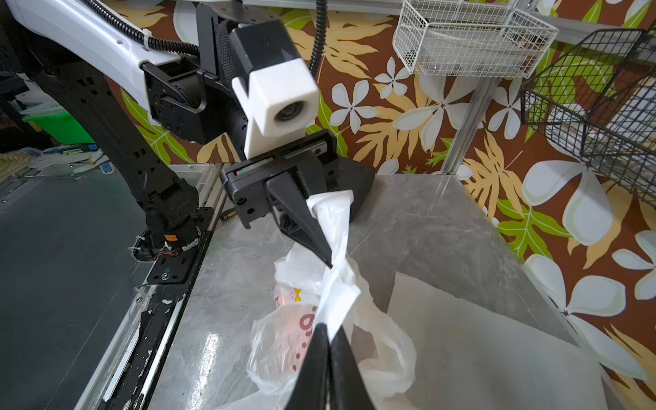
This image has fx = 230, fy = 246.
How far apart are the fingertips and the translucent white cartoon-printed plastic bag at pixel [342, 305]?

0.6in

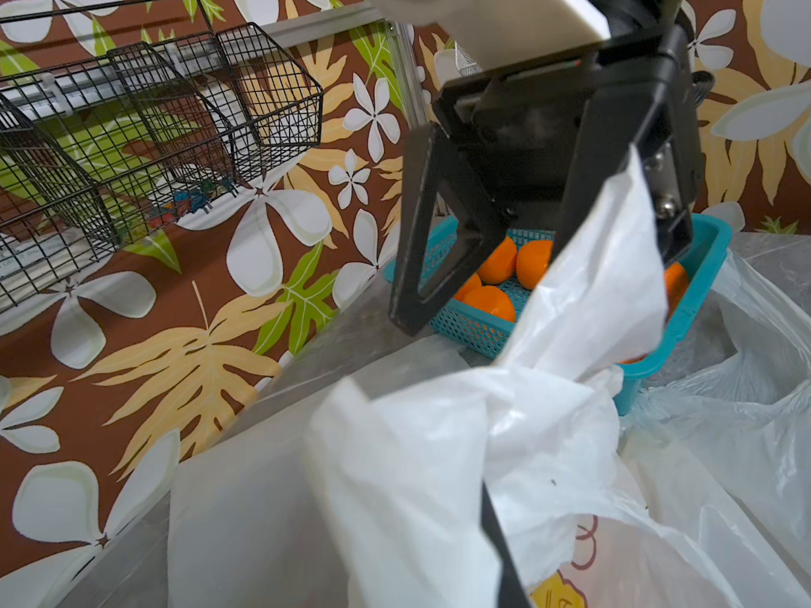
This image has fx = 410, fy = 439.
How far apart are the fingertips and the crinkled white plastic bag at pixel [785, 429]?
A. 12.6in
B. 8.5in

A.

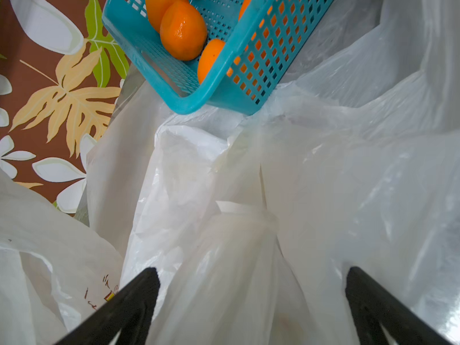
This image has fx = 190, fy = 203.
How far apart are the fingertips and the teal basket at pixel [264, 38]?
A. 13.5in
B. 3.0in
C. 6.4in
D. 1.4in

C.

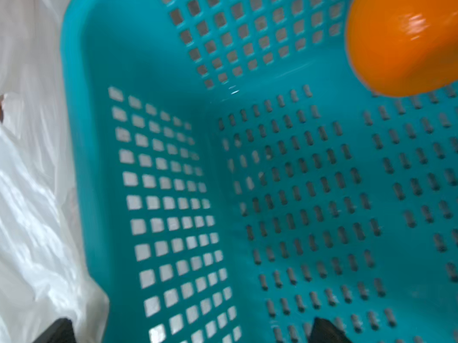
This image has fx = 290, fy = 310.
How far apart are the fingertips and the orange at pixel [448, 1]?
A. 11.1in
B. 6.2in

B.

